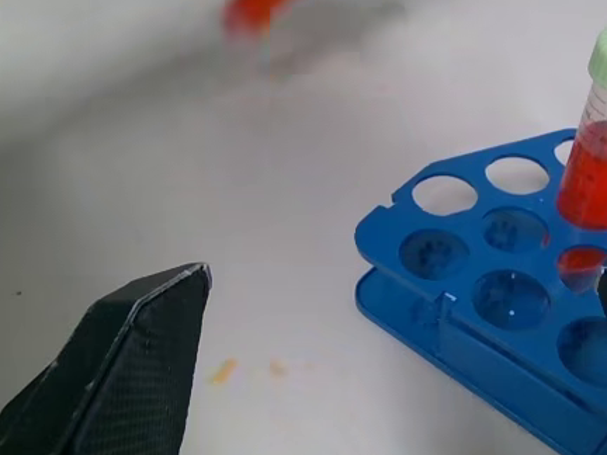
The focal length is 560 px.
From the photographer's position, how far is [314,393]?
0.233m

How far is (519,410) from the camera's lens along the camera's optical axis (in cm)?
20.7

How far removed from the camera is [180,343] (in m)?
0.086

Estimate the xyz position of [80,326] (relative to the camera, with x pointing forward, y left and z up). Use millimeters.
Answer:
(72, 28, -13)

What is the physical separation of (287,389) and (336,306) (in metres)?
0.047

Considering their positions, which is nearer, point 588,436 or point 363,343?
point 588,436

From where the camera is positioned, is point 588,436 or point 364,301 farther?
point 364,301

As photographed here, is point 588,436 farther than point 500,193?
No

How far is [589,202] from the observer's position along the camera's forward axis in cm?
21.3

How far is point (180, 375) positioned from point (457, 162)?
201 millimetres

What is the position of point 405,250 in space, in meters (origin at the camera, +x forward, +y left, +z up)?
(0.226, -0.042, -0.010)

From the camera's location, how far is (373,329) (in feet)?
0.824

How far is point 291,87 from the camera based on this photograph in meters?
0.378

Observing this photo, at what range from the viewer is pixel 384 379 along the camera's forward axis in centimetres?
23.3

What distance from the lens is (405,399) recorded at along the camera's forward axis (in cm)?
22.6

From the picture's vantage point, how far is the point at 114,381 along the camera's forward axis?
6.5 cm

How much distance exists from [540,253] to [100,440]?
193 millimetres

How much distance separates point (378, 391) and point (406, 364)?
18 mm

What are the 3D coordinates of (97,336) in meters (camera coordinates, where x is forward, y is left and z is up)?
(0.069, 0.025, -0.013)

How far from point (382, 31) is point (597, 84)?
0.850 feet

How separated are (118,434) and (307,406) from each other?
0.173 meters
